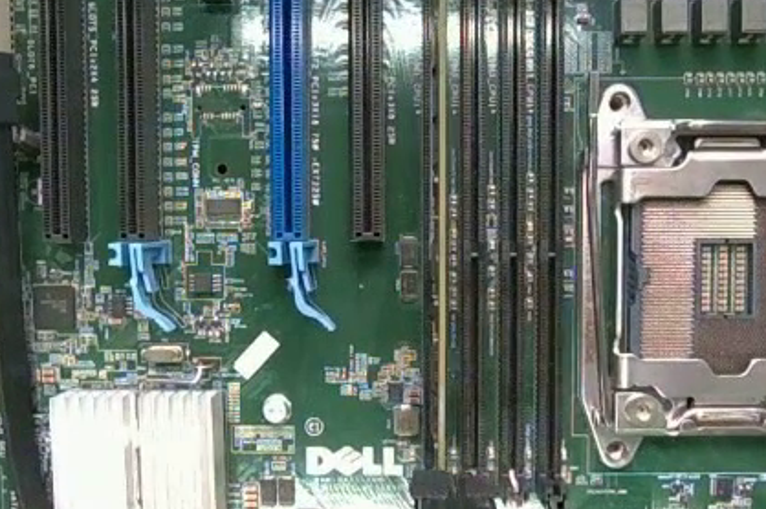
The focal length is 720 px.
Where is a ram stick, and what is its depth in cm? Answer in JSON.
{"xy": [440, 193], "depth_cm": 17.5}
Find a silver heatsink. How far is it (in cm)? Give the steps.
Pixel: (138, 467)
Endpoints: (51, 471), (225, 467)
Size in the image = √((225 − 51)² + (471 − 467)²) = 174 px
Actual size ≈ 4.5 cm
Distance = focal length × actual size / size in the image = 720 × 4.5 / 174 = 18.6 cm
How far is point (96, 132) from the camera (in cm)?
19.6
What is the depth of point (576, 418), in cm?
19.6
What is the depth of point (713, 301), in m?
0.19
